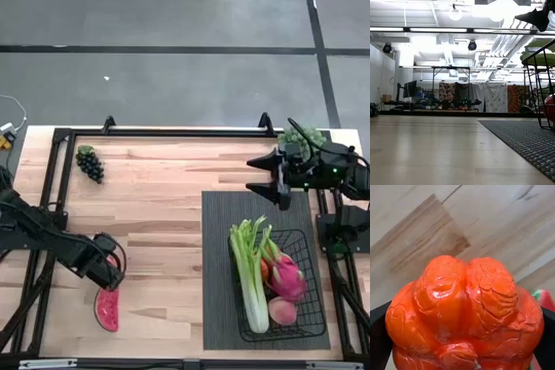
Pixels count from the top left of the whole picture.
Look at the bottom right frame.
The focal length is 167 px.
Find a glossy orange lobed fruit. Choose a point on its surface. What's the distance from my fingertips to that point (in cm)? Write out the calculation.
Where the fingertips would meet: pixel (463, 307), depth ≈ 11.0 cm
Glossy orange lobed fruit: pixel (462, 308), depth ≈ 6.3 cm
Ahead = object depth − fingertip depth = 6.3 − 11.0 = -4.7 cm
Right of the fingertips ≈ -0.5 cm
Down from the fingertips ≈ -0.8 cm
Distance = √(ahead² + right² + down²) = √((-4.7)² + (-0.5)² + (-0.8)²) = 4.8 cm
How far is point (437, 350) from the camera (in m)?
0.066
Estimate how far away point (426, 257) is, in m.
0.128
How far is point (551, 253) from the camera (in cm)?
12.5
